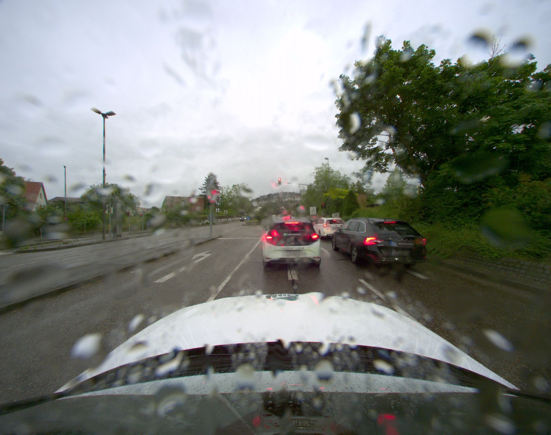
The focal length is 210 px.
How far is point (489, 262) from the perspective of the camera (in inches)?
225

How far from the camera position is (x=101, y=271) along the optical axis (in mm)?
5591

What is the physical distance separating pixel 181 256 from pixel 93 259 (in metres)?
3.29

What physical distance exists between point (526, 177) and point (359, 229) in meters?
6.40

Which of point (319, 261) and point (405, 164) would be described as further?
point (405, 164)

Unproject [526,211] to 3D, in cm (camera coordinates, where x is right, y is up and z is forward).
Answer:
(750, 13, 627)

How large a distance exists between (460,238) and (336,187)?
1888 inches

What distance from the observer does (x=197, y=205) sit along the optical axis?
79034mm

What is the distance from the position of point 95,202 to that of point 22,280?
76.5 metres

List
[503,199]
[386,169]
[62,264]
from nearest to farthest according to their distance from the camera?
[503,199], [62,264], [386,169]

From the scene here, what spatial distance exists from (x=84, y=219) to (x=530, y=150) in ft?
154

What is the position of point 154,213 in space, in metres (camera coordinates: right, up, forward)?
(-23.17, 0.53, 38.09)

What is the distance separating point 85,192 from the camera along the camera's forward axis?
6293 centimetres

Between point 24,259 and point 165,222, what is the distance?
32.4 metres

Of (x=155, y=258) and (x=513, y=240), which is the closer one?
(x=513, y=240)

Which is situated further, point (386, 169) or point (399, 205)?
point (386, 169)

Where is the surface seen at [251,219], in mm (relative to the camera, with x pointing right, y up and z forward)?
(-5218, -642, 38427)

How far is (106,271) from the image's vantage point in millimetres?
5618

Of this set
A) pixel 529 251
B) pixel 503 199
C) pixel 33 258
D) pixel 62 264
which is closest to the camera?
pixel 529 251

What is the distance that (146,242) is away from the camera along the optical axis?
13.8m

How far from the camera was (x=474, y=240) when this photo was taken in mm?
6492

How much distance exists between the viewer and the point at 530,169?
7286 millimetres

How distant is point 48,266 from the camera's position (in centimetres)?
716
